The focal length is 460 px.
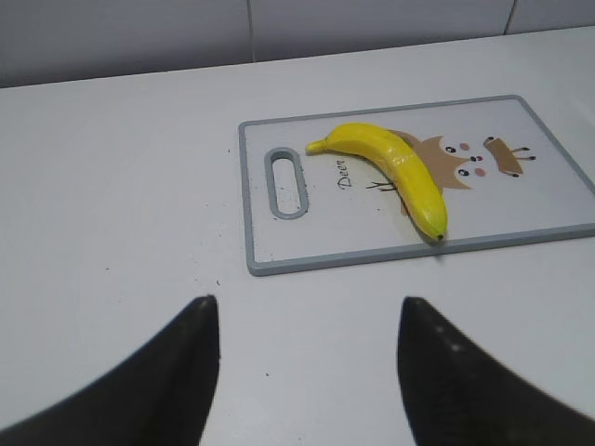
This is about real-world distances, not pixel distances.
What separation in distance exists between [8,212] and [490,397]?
0.52 m

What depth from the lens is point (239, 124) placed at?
1.834 feet

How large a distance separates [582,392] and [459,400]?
332 millimetres

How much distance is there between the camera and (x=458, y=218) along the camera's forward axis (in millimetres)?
447

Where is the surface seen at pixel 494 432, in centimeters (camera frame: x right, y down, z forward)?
(2.8, 3.2, 6.5)

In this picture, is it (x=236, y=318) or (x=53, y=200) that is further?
(x=53, y=200)

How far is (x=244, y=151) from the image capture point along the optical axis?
524 millimetres

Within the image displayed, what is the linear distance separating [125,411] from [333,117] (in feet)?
1.71

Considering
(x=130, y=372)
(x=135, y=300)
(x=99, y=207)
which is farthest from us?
(x=99, y=207)

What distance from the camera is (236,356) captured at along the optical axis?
36.3 cm

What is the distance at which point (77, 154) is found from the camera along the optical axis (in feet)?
1.75

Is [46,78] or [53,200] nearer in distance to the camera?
[53,200]

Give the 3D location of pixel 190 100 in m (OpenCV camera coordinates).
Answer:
(-0.142, -0.140, 0.603)

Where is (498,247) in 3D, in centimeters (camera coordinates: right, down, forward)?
(18.8, 3.8, 43.1)

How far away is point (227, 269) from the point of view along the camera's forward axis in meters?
0.42

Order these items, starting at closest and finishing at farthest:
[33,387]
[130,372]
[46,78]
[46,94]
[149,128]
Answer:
[130,372]
[33,387]
[149,128]
[46,94]
[46,78]

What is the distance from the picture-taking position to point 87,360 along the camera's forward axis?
365 mm

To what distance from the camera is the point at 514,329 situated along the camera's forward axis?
0.37 metres

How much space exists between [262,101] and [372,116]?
145mm

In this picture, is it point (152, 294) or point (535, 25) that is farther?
point (535, 25)

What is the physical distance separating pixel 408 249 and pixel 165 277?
224 millimetres

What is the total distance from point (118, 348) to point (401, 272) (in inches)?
9.74

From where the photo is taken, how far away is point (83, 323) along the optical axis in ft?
1.27
